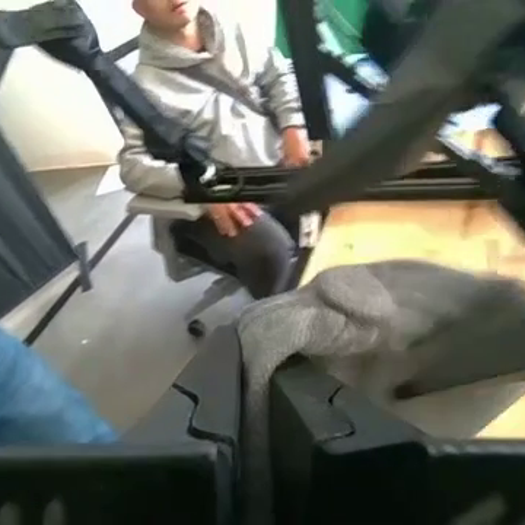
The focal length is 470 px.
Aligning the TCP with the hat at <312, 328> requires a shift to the right.
